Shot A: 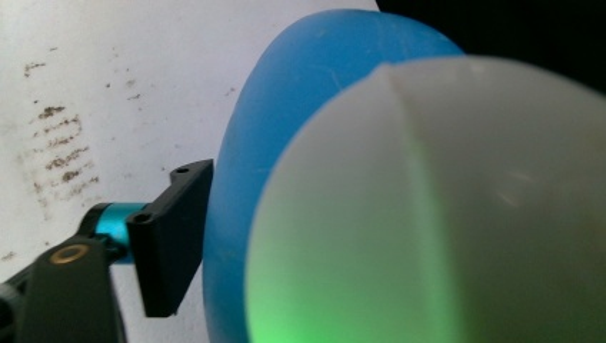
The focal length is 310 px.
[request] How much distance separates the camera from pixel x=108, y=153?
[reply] I'd estimate 0.203 m.
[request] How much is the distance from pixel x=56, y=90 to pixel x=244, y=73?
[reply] Straight line: 0.126 m.
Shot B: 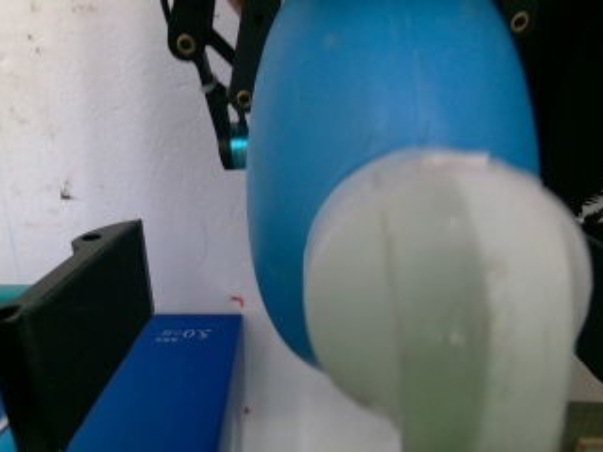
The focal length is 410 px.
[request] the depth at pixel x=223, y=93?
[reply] Maybe 0.131 m.
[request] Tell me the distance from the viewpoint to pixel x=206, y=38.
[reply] 0.117 m or so.
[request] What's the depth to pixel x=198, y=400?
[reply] The camera is 0.210 m from pixel x=198, y=400.
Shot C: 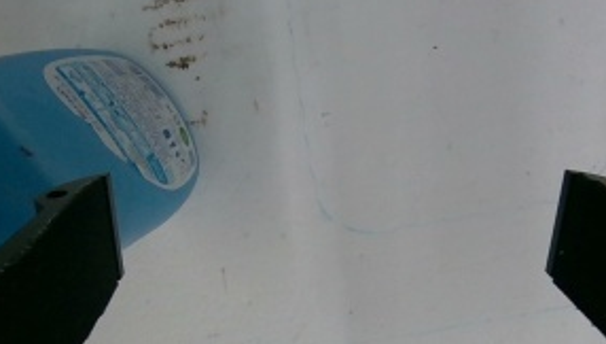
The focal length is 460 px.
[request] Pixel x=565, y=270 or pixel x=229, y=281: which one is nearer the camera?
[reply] Pixel x=565, y=270 is closest.
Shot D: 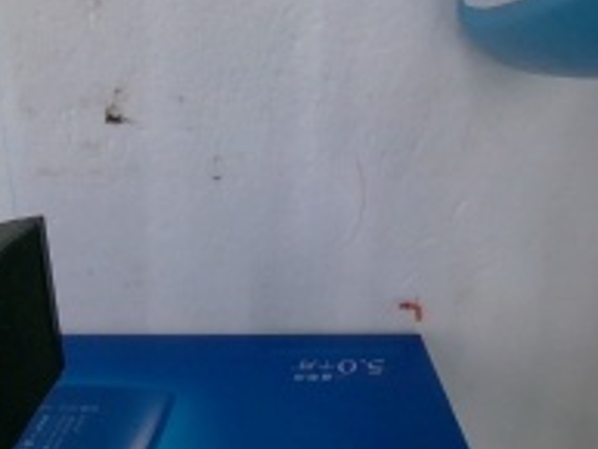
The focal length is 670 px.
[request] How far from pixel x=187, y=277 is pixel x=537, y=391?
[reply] They're about 0.153 m apart.
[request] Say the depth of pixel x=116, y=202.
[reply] Maybe 0.253 m.
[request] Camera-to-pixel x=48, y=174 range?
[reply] Its depth is about 0.249 m.
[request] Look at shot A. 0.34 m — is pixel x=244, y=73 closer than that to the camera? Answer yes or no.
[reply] Yes
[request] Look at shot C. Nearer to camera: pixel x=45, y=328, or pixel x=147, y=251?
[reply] It's pixel x=45, y=328.
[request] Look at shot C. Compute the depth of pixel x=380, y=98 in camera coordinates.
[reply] 0.263 m from the camera.
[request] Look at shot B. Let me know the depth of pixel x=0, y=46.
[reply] Somewhere near 0.246 m.
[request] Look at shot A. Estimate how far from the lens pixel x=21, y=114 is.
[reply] Pixel x=21, y=114 sits about 0.202 m away.
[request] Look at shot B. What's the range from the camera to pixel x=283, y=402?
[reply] The camera is 0.321 m from pixel x=283, y=402.
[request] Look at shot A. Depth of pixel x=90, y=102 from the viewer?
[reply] Somewhere near 0.206 m.
